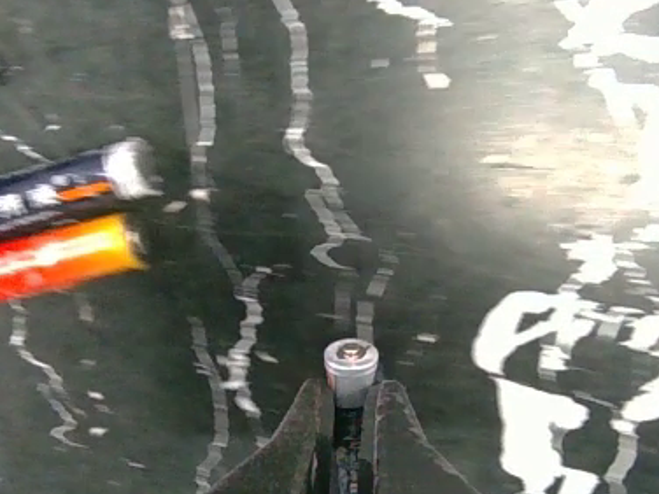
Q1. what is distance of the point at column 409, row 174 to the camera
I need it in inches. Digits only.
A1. 5.5

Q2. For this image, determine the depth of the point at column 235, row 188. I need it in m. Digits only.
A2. 0.143

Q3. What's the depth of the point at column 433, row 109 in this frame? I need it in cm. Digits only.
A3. 13.6

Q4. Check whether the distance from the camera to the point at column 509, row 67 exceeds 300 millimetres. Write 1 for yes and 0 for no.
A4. 0

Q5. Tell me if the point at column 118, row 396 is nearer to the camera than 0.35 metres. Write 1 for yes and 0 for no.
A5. 1

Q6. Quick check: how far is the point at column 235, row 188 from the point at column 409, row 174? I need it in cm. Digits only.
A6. 3.2

